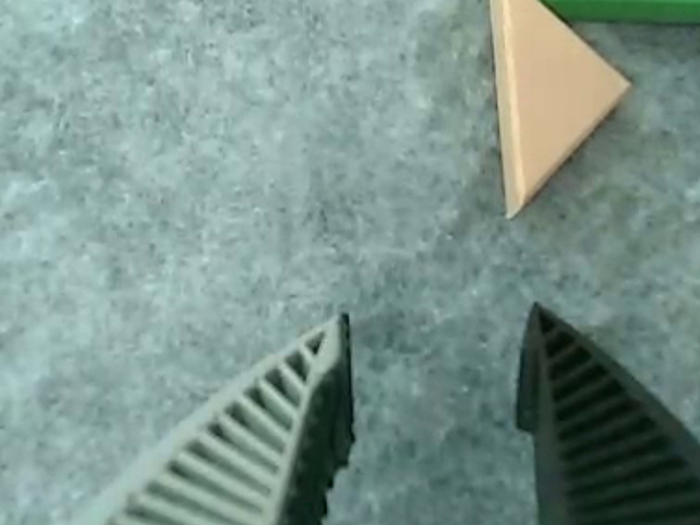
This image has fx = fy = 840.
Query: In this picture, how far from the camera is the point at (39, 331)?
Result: It's about 150 millimeters away.
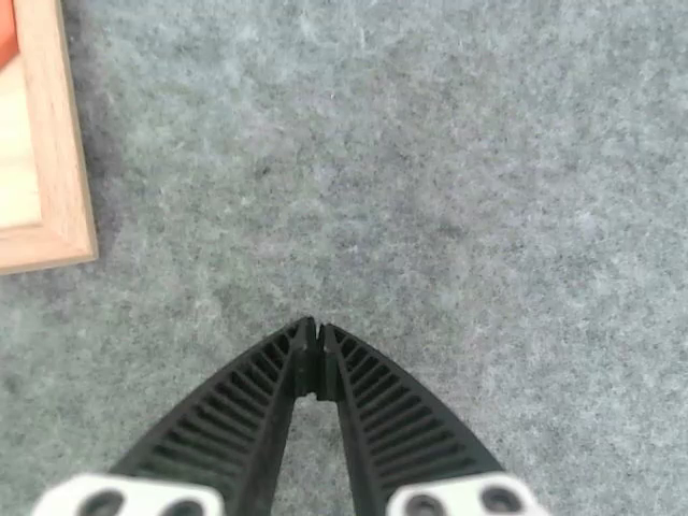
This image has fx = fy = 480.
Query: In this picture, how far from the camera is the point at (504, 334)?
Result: It's about 163 millimeters away.
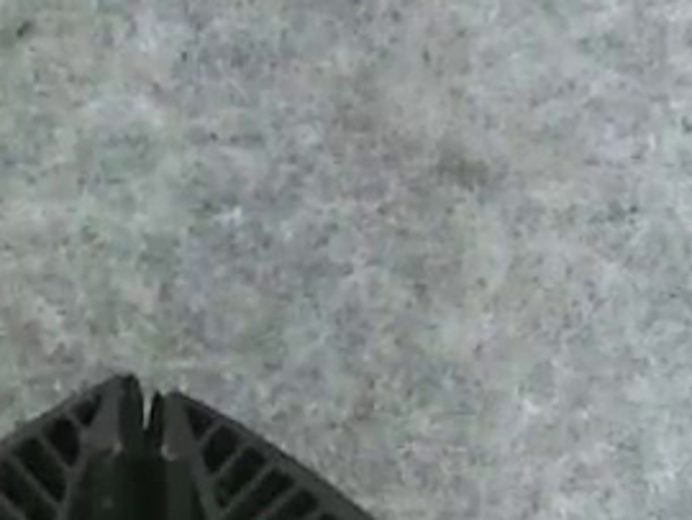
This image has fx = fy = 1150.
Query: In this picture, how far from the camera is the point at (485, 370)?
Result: It's about 163 millimeters away.
